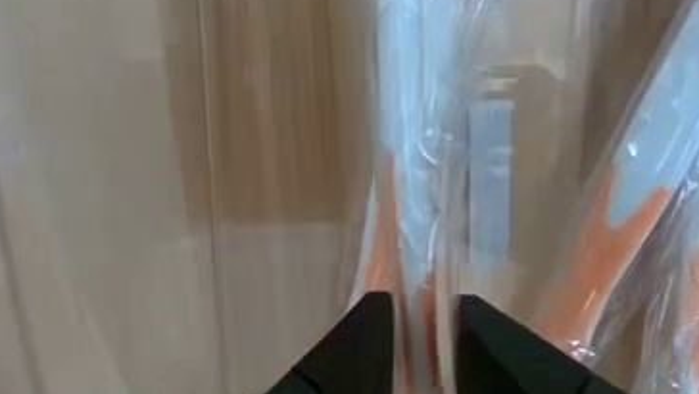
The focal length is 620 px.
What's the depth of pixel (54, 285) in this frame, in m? 0.140m
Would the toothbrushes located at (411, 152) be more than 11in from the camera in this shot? No
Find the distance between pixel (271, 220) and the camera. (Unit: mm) 137mm
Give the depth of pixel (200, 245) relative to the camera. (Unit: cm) 13.8cm
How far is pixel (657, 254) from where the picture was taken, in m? 0.136m
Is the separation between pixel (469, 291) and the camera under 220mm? Yes
